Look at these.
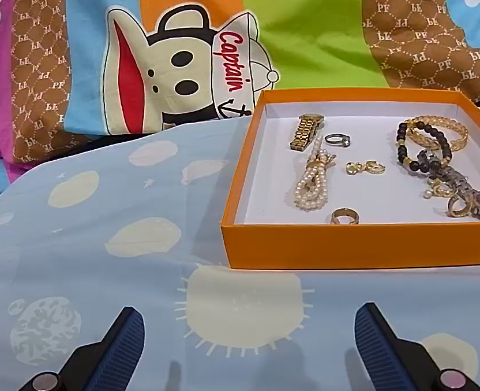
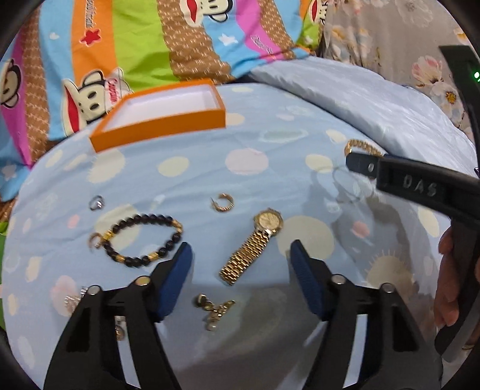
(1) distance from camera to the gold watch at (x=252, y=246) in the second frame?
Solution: 133 mm
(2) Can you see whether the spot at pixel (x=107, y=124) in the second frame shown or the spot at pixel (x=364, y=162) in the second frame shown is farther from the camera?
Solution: The spot at pixel (x=107, y=124) in the second frame shown
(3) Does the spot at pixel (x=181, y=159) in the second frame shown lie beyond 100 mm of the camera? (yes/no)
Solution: Yes
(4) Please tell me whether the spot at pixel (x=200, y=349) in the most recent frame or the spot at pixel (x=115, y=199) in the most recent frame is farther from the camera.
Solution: The spot at pixel (x=115, y=199) in the most recent frame
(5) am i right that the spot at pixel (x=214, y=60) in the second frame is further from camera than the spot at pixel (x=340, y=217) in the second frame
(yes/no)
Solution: Yes
